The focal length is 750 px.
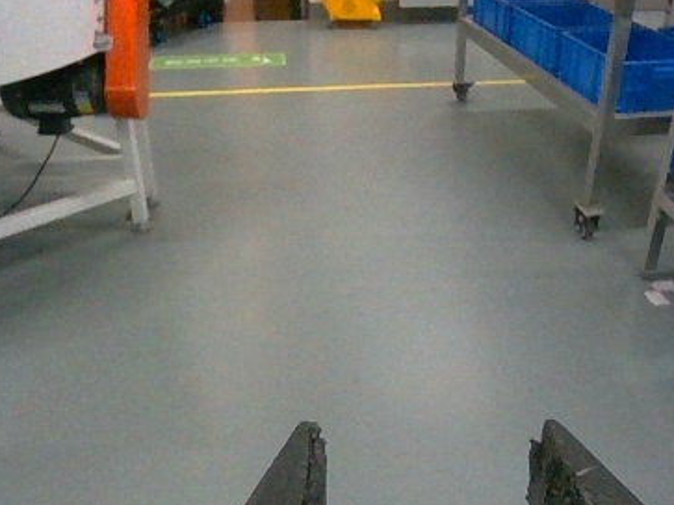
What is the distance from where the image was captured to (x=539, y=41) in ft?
8.796

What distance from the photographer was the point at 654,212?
205.2cm

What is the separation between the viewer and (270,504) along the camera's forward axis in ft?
0.254

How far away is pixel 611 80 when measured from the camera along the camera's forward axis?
2121mm

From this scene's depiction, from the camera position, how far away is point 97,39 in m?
2.025
